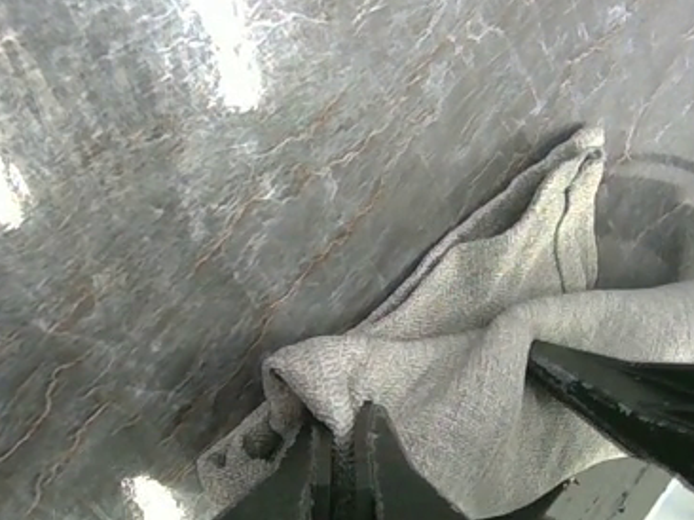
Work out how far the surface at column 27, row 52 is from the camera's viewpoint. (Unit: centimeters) About 10 centimeters.
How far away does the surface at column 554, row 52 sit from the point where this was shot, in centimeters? About 20 centimeters.
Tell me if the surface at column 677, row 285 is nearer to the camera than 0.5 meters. Yep.
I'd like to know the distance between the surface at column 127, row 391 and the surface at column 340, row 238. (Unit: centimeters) About 5 centimeters.
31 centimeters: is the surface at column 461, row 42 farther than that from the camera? Nope.
